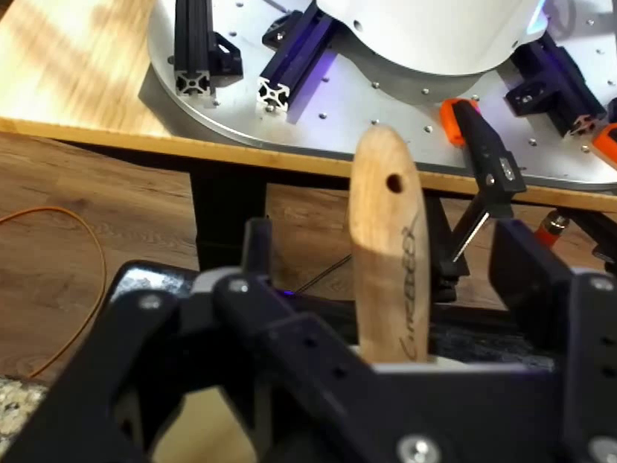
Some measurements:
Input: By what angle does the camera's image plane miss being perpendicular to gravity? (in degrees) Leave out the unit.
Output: 32
